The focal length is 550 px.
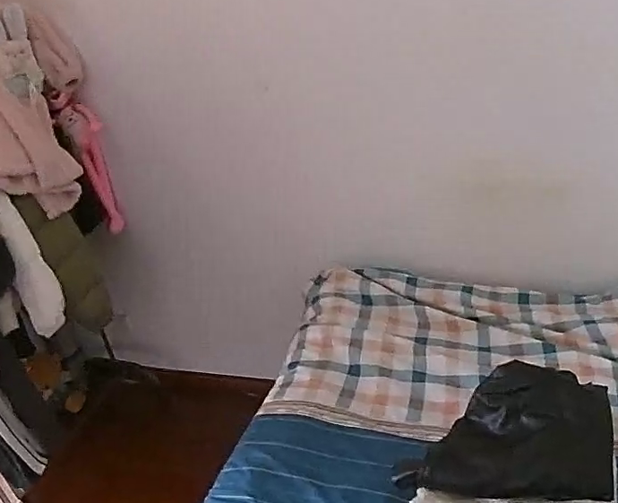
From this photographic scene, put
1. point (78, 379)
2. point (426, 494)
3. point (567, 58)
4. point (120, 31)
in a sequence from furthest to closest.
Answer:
point (78, 379) → point (120, 31) → point (567, 58) → point (426, 494)

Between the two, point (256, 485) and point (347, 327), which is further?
point (347, 327)

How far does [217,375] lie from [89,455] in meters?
0.552

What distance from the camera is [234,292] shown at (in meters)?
1.698

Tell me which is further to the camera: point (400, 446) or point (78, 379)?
point (78, 379)

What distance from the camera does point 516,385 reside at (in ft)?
2.699

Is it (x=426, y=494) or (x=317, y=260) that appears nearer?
(x=426, y=494)

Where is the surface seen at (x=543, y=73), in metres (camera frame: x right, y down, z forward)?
(0.485, -0.411, 1.085)

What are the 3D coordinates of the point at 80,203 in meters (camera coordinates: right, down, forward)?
(-0.713, -0.173, 1.592)

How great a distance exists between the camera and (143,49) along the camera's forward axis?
4.729 feet

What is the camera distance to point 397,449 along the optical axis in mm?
925

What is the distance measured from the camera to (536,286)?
1300 millimetres

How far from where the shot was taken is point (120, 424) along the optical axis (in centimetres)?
182.0

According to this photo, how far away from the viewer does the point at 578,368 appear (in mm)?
998

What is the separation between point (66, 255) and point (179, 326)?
55.1 cm

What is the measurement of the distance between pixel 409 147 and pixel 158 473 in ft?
3.957

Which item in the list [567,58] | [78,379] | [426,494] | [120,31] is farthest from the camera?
[78,379]

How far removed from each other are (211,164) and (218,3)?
0.450 m

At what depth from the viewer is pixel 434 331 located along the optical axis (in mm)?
1208

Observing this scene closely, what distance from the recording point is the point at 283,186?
146.6cm

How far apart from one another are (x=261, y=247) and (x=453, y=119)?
657mm

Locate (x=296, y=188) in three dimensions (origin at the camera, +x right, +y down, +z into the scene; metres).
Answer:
(-0.036, -0.166, 1.454)

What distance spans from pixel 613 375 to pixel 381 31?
913 mm
